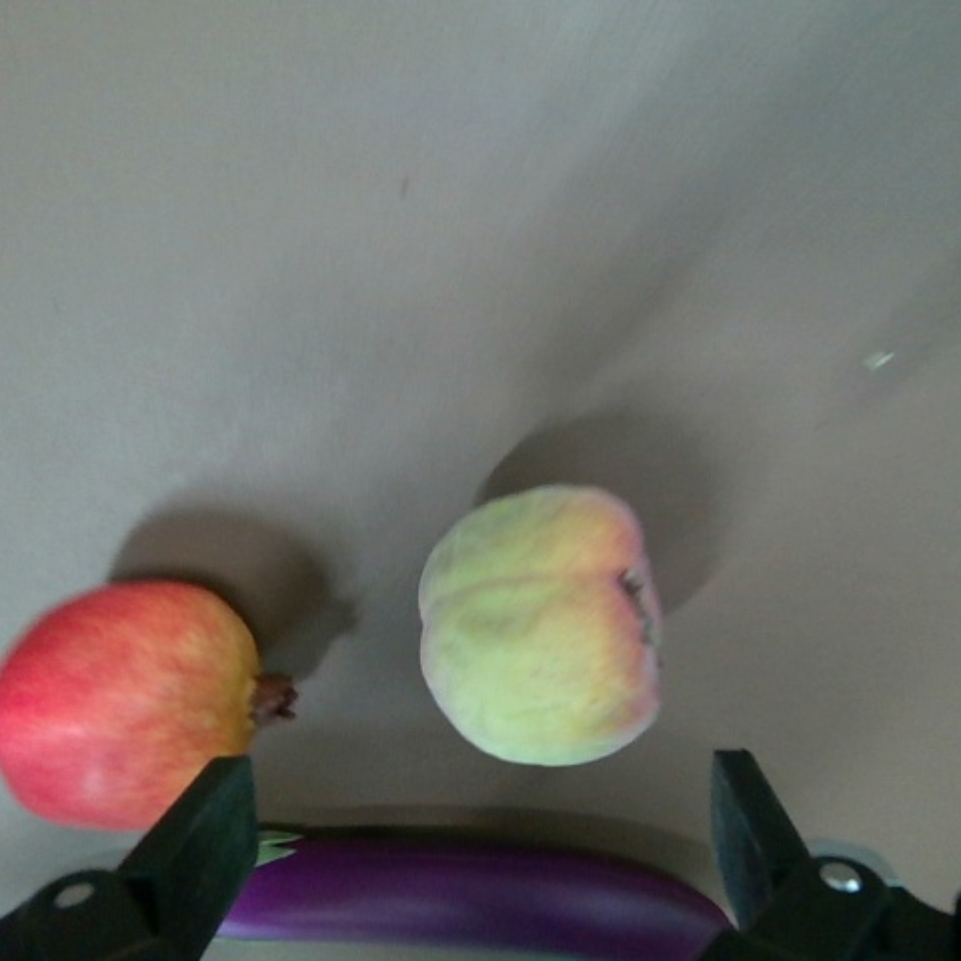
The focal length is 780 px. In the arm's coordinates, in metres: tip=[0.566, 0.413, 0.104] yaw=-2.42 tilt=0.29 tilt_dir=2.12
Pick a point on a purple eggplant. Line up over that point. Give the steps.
Purple eggplant: at (391, 885)
Where the gripper would land: (499, 658)
Error right in the image ~ -0.049 m
Error up in the image ~ -0.138 m
Image right, in the arm's axes = (cos(yaw), sin(yaw)) = (cos(-2.42), sin(-2.42)) = (-0.751, -0.661)
Image up, in the arm's axes = (-sin(yaw), cos(yaw)) = (0.661, -0.751)
Move = error right * image right + error up * image up = -0.049 * (-0.751, -0.661) + (-0.138) * (0.661, -0.751) = (-0.054, 0.136) m
New position = tip + move = (0.566, 0.413) + (-0.054, 0.136) = (0.512, 0.549) m
Distance to move = sqrt((-0.054)**2 + 0.136**2) = 0.146 m
Already lined up (within 0.02 m)? 0.146 >= 0.02, so no
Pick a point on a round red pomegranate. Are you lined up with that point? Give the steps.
Round red pomegranate: at (133, 681)
Where the gripper would land: (499, 658)
Error right in the image ~ -0.103 m
Error up in the image ~ -0.016 m
Image right, in the arm's axes = (cos(yaw), sin(yaw)) = (cos(-2.42), sin(-2.42)) = (-0.751, -0.661)
Image up, in the arm's axes = (-sin(yaw), cos(yaw)) = (0.661, -0.751)
Move = error right * image right + error up * image up = -0.103 * (-0.751, -0.661) + (-0.016) * (0.661, -0.751) = (0.067, 0.080) m
New position = tip + move = (0.566, 0.413) + (0.067, 0.080) = (0.633, 0.493) m
Distance to move = sqrt(0.067**2 + 0.080**2) = 0.104 m
Lined up (within 0.02 m)? 0.104 >= 0.02, so no
